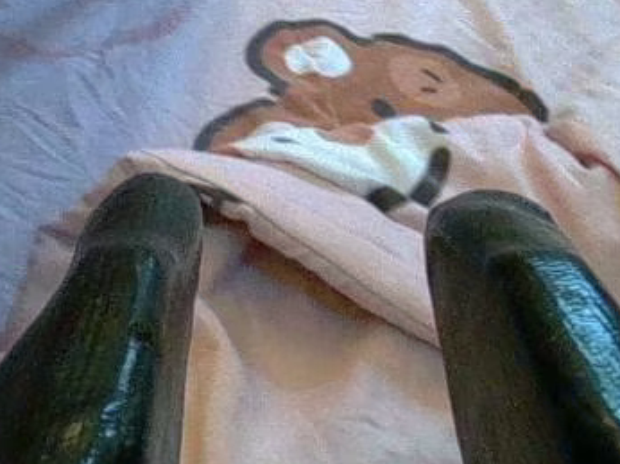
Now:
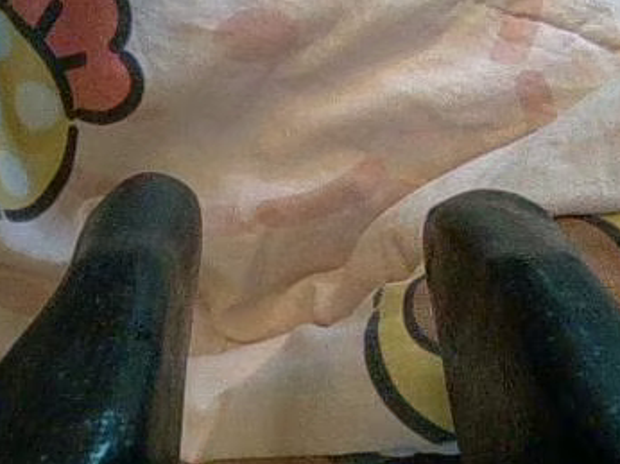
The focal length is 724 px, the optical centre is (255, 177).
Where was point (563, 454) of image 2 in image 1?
on the gripper
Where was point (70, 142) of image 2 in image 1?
out of view
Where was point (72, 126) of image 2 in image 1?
out of view
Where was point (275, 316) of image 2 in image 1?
out of view
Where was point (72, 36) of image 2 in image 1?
out of view
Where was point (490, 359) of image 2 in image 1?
on the gripper
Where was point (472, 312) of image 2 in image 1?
on the gripper
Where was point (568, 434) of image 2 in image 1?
on the gripper
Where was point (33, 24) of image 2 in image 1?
out of view
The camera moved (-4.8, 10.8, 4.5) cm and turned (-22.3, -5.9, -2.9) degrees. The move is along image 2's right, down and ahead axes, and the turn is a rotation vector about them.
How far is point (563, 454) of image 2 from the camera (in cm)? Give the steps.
In image 1: it moves with the camera, so can't triangulate
Estimated depth ≈ 6.1 cm
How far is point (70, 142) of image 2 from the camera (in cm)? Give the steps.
In image 1: out of view, so can't triangulate
Estimated depth ≈ 21.6 cm
